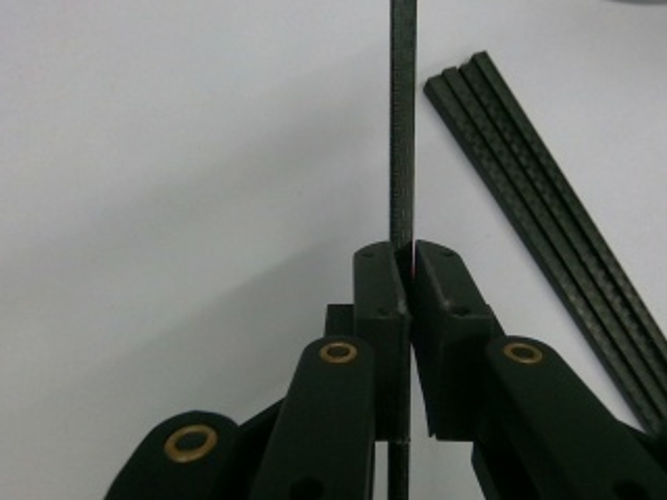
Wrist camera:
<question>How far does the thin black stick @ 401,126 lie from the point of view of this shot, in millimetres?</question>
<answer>The thin black stick @ 401,126 sits about 94 millimetres away.</answer>
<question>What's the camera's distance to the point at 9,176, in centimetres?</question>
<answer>Depth: 14.7 centimetres.</answer>
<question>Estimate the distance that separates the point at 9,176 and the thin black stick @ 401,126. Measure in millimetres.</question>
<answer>Looks like 126 millimetres.</answer>
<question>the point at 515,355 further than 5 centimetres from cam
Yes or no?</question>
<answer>yes</answer>
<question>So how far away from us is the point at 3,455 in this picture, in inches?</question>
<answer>Somewhere near 5.3 inches.</answer>
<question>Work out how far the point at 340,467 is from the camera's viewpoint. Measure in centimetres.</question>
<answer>5.1 centimetres or so.</answer>
